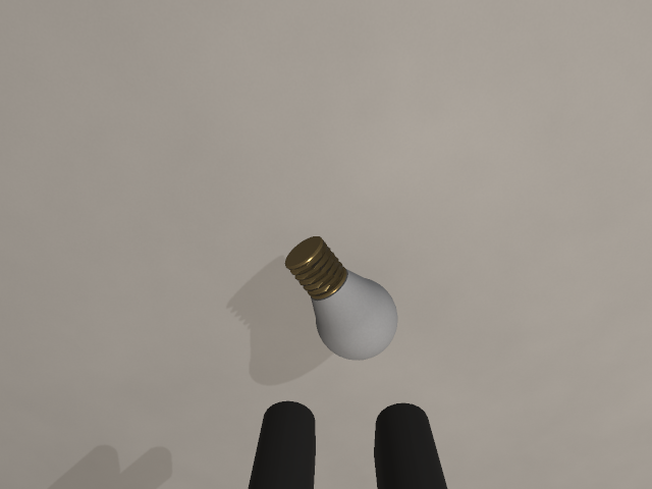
please estimate depth for the bulb near x=343, y=302
(in centimeters) Just the number.
14.5
Does the spot at x=175, y=318 lie farther from the camera than the spot at x=372, y=75?
Yes
Distance of the spot at x=23, y=128 from the lens? (in centimeters) Just the number.
13.7
The bulb near x=343, y=302 and the spot at x=372, y=75: distance? (in centimeters) Just the number.
7.7
I'd like the distance from the camera to the spot at x=8, y=77. (in centimeters) Just the number.
13.0
What's the distance to the spot at x=19, y=232 from the camera position? (in centimeters) Just the number.
15.4
